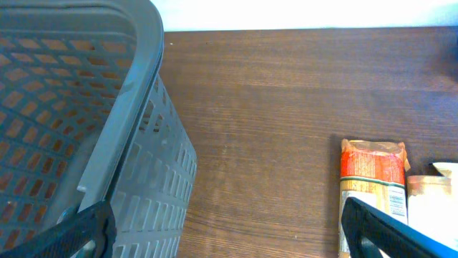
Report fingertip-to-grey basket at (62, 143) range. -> ~42.8 cm
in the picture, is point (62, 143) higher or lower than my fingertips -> higher
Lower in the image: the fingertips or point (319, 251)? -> point (319, 251)
